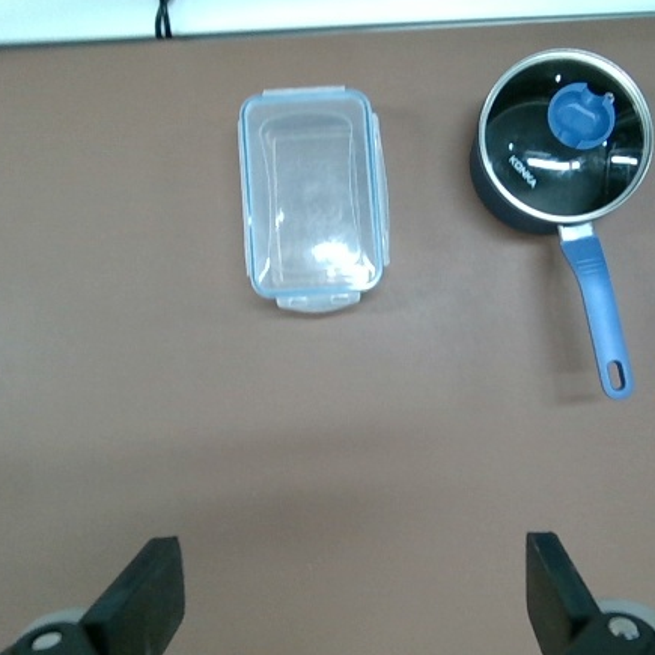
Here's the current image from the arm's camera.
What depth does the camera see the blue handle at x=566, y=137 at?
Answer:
~53.4 cm
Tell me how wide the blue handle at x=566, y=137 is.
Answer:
~6.1 cm
